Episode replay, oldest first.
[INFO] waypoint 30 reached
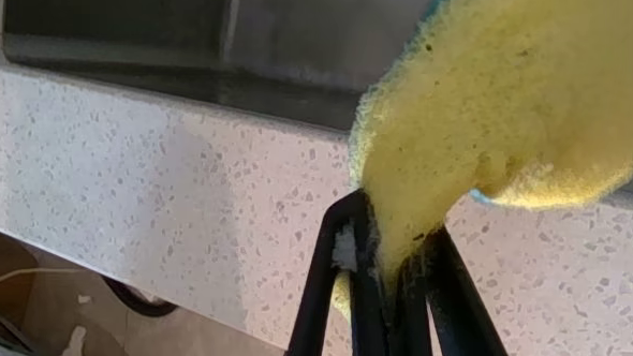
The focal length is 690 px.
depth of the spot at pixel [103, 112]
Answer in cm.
37 cm

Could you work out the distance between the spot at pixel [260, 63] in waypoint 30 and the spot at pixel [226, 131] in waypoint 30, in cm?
27 cm

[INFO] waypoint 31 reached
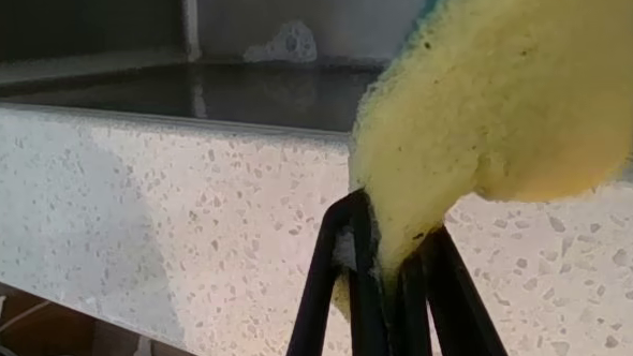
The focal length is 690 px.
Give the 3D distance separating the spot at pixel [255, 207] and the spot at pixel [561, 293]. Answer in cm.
12 cm

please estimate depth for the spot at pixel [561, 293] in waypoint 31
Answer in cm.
20 cm

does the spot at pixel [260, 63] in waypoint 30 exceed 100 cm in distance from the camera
no

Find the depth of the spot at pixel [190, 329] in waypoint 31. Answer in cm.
30 cm

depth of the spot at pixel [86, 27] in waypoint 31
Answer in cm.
51 cm

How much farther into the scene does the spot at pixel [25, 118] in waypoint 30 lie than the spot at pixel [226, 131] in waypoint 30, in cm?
8 cm

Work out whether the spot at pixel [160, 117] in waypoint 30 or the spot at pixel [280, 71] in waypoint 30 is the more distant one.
the spot at pixel [280, 71] in waypoint 30

